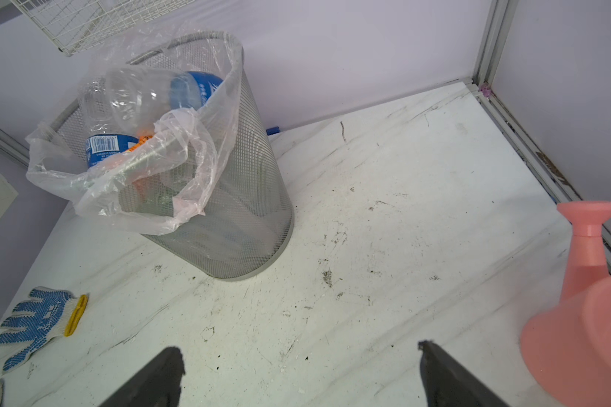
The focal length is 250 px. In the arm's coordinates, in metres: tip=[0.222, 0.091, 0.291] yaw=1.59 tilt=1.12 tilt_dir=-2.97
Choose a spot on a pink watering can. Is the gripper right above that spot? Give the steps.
Pink watering can: at (589, 344)
Spot straight below the gripper: (365, 391)
Gap right in the picture ≈ 0.188 m
Gap up in the picture ≈ 0.020 m
Picture right, in the arm's axes = (cos(yaw), sin(yaw)) = (cos(1.59), sin(1.59)) = (-0.019, 1.000)
Picture up, in the arm's axes = (-sin(yaw), cos(yaw)) = (-1.000, -0.019)
Move = gap right × picture right + gap up × picture up = 0.188 × (-0.019, 1.000) + 0.020 × (-1.000, -0.019) = (-0.024, 0.188) m
New position = tip + move = (0.222, 0.091) + (-0.024, 0.188) = (0.198, 0.279) m
Length of the move = √((-0.024)² + 0.188²) = 0.190 m
Lined up (within 0.02 m)? 0.190 ≥ 0.02, so no
